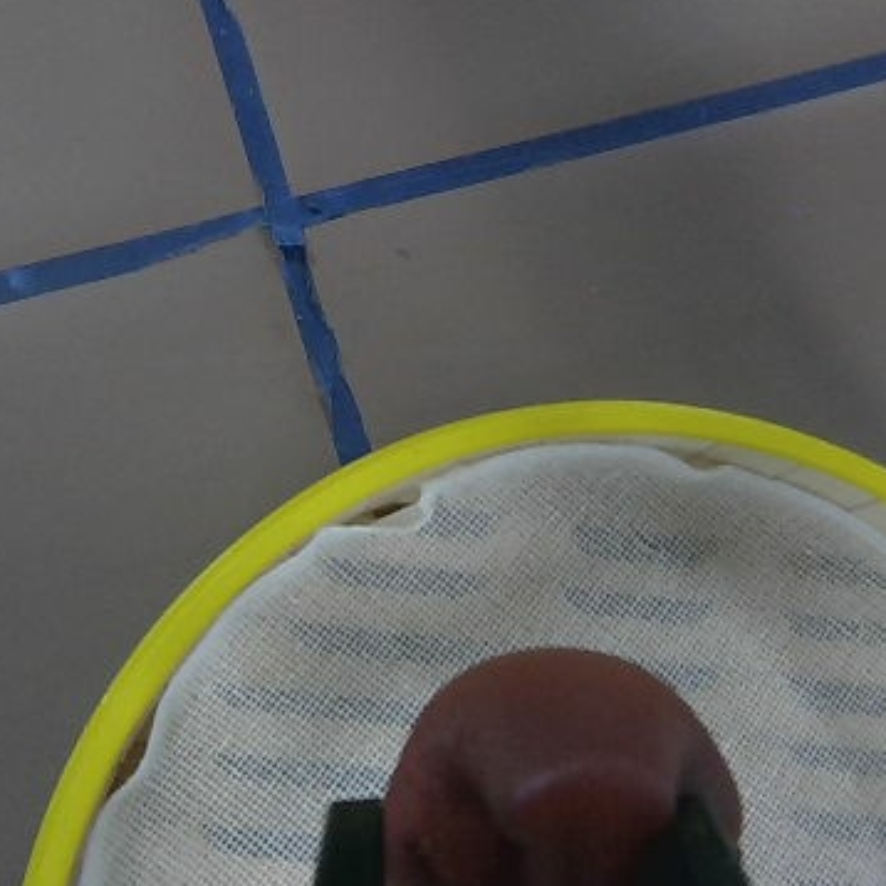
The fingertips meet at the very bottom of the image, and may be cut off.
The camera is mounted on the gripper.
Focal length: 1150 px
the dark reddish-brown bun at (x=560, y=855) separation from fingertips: 18 millimeters
